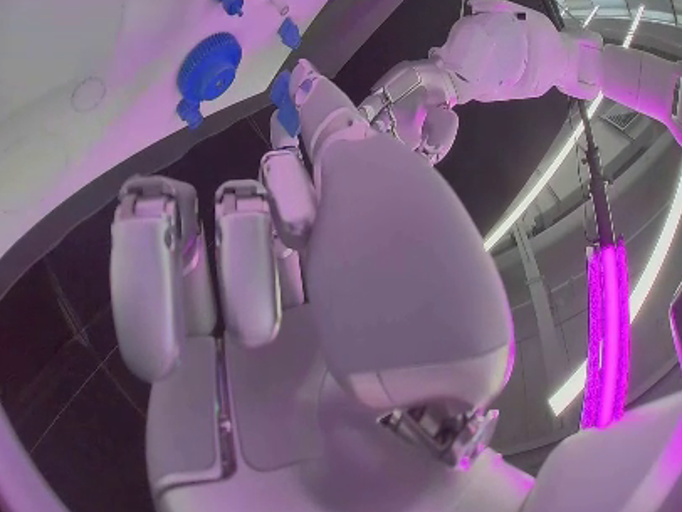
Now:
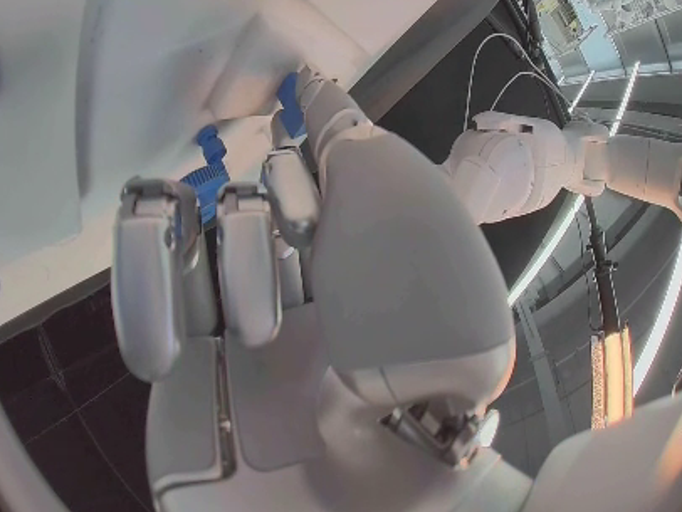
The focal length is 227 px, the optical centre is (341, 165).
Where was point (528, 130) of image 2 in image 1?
[521, 17]
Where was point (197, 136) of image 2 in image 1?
out of view
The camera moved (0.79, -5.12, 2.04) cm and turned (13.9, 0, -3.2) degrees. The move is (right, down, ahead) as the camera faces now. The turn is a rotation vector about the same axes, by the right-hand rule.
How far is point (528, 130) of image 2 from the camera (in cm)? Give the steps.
Same point in image 1: (521, 17)
Lens distortion: too large to triangulate
Depth by eye ≈ 21.1 cm
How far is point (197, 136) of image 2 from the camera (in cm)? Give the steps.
Same point in image 1: out of view, so can't triangulate
Depth by eye ≈ 12.0 cm
